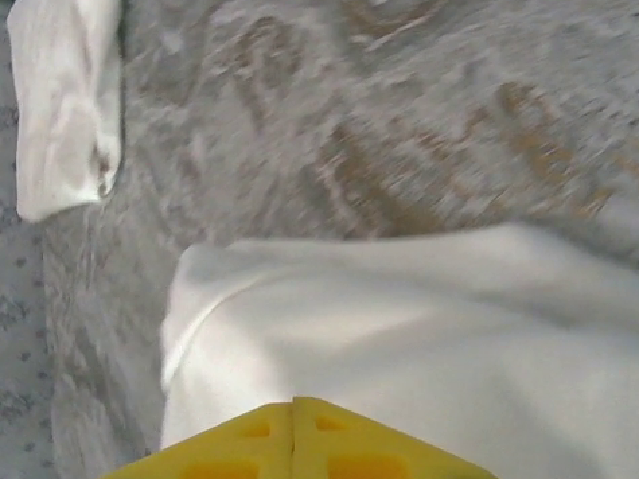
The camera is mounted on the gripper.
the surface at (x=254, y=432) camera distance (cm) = 8
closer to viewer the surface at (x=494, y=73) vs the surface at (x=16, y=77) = surface at (x=494, y=73)
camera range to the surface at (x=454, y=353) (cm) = 13
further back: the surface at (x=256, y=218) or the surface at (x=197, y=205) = surface at (x=197, y=205)
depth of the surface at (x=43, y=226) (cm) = 54
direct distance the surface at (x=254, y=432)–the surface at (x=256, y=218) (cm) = 16
